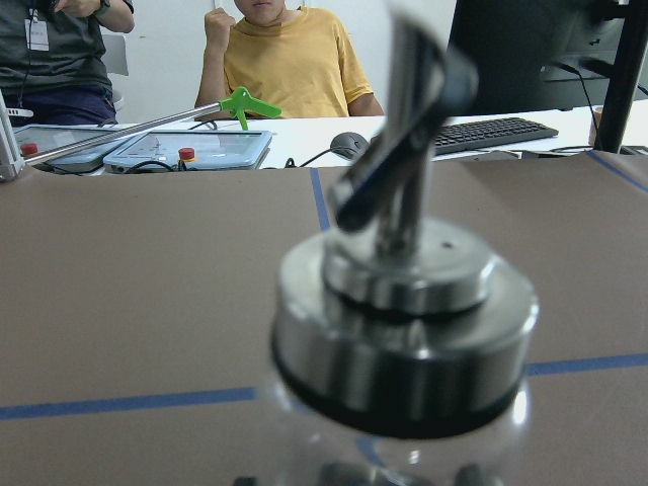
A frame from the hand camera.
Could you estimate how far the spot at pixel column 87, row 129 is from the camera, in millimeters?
Around 1084 millimeters.
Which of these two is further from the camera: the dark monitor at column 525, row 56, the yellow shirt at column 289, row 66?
The yellow shirt.
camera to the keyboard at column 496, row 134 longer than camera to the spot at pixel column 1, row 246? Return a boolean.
True
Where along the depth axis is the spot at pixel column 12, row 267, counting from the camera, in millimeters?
Around 413 millimeters.
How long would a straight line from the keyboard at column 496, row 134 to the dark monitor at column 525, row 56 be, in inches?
Around 14.5 inches.
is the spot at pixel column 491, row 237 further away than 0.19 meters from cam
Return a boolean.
True
